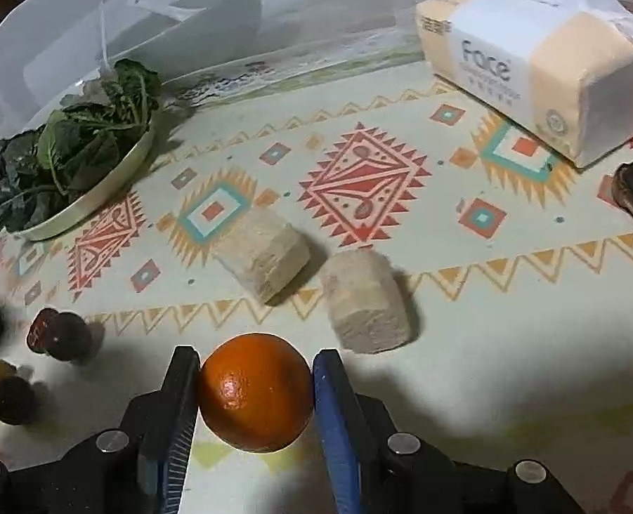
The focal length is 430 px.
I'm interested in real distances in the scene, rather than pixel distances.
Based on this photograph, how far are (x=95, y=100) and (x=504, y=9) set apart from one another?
1.024 ft

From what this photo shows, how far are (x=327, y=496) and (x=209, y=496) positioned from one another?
4.6 cm

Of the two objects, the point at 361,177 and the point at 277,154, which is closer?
the point at 361,177

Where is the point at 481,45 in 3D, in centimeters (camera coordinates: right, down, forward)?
(9.1, -10.9, 19.7)

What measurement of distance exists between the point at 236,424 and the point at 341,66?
0.284 metres

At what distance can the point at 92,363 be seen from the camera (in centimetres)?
20.4

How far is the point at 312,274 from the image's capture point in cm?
19.9

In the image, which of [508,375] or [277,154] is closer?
[508,375]

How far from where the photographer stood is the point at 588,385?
124mm

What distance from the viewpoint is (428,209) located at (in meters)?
0.202

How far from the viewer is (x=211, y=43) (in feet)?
1.080

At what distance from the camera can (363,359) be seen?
0.162 metres

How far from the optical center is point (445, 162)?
0.718 feet

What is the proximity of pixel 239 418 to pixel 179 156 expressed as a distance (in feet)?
0.871

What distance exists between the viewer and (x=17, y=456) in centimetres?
17.4

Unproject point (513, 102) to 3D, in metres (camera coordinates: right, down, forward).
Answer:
(0.106, -0.078, 0.199)

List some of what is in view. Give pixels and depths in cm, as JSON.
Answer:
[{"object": "patterned tablecloth", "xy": [505, 347], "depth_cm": 14.6}]

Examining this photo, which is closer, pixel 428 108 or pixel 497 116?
pixel 497 116
